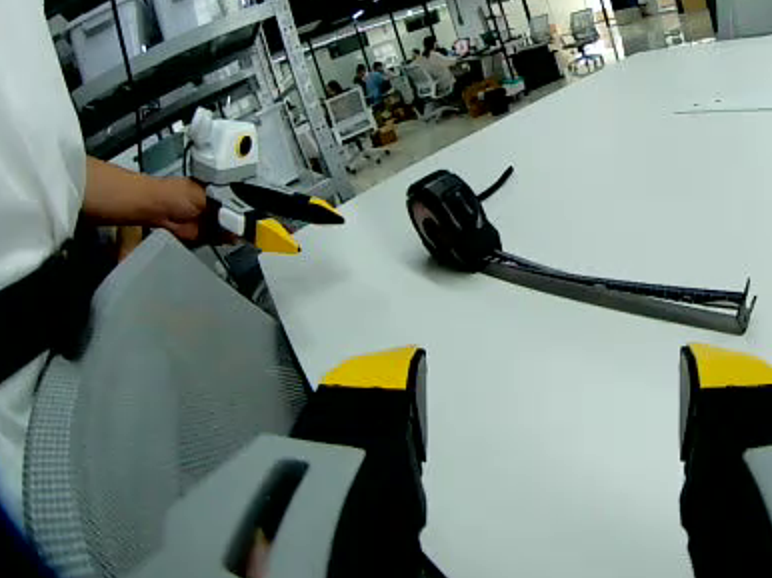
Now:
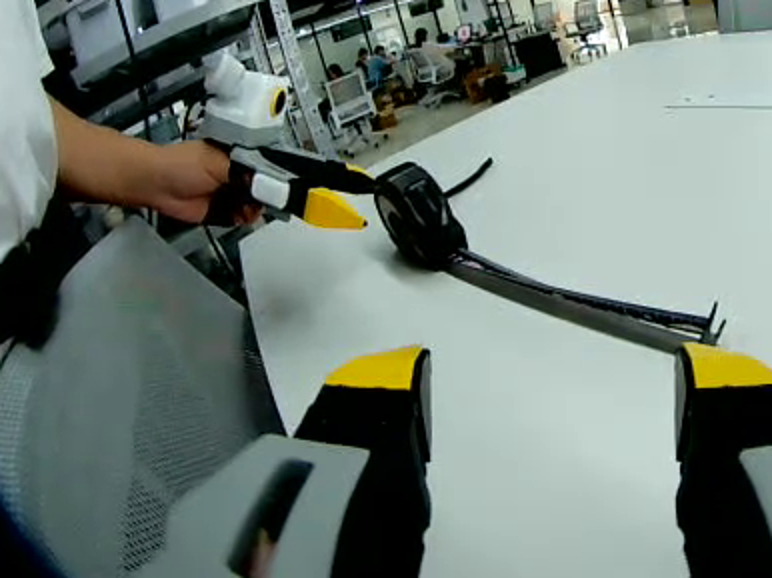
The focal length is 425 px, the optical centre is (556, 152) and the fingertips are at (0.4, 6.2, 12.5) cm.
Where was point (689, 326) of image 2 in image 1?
[725, 303]
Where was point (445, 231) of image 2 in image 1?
[480, 233]
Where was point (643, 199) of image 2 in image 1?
[664, 196]
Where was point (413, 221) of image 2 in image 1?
[450, 225]
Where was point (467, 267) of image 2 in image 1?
[504, 266]
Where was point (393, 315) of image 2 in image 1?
[429, 316]
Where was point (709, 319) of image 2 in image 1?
[743, 293]
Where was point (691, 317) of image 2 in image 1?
[727, 293]
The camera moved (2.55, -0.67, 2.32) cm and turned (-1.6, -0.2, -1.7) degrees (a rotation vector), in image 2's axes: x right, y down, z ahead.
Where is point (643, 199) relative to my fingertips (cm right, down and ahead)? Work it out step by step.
Same point in image 1: (664, 196)
Lens distortion: too large to triangulate
Depth ≈ 36.4 cm
Right of the camera ≈ 7.6 cm
Down from the camera ≈ 4.1 cm
From the fingertips = (right, down, depth) - fingertips = (7.6, 4.1, 36.4) - (0.4, 6.2, 12.5) = (7.2, -2.1, 23.9) cm
Between the fingers? no
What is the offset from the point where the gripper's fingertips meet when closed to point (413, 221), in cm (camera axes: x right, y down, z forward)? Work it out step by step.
Same point in image 1: (450, 225)
Lens distortion: too large to triangulate
Depth ≈ 33.2 cm
Right of the camera ≈ -11.8 cm
Down from the camera ≈ 5.6 cm
From the fingertips = (right, down, depth) - fingertips = (-11.8, 5.6, 33.2) - (0.4, 6.2, 12.5) = (-12.2, -0.6, 20.7) cm
Between the fingers? no
